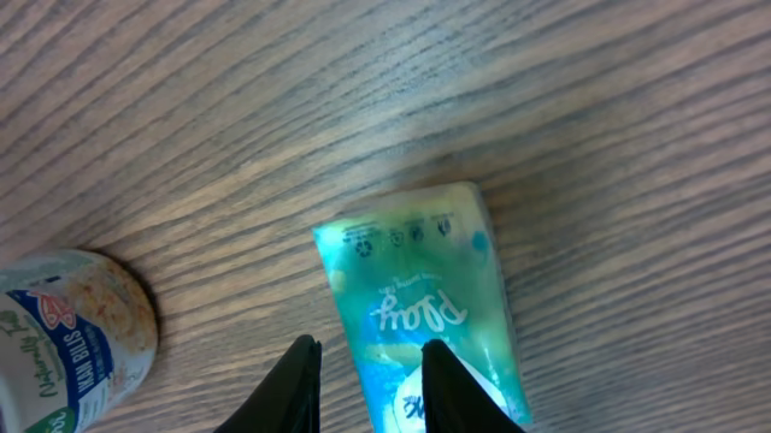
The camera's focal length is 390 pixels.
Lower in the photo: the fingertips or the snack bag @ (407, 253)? the fingertips
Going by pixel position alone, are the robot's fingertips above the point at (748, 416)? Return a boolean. true
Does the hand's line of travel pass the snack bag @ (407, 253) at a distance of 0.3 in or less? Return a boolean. false
